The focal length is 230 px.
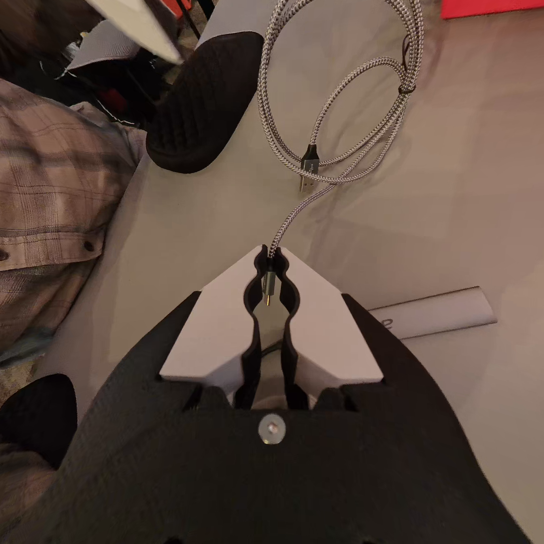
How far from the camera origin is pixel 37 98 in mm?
255

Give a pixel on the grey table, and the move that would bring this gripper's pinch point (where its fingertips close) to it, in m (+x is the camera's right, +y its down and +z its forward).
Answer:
[441, 206], offset (0.114, -0.029, 0.001)

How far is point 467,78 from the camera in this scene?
169 mm

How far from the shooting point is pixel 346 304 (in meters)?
0.09

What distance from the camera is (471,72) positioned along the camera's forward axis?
169 mm

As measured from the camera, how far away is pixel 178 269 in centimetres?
23.4

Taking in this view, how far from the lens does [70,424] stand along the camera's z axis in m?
0.23

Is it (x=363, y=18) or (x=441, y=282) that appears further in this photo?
(x=363, y=18)

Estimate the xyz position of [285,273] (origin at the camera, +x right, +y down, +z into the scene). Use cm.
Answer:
(0.6, 0.1, 10.6)

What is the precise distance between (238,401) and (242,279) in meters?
0.12

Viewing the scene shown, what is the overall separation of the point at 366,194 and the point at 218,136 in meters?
0.17

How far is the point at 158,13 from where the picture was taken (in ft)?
0.33

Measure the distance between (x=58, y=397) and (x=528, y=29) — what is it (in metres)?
0.51

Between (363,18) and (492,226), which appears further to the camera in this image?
(363,18)

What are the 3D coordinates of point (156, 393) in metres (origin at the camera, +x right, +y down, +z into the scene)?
(-0.030, 0.032, 0.060)

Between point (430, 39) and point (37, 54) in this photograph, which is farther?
point (37, 54)

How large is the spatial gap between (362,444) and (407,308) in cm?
11.5

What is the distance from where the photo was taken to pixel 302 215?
194 mm
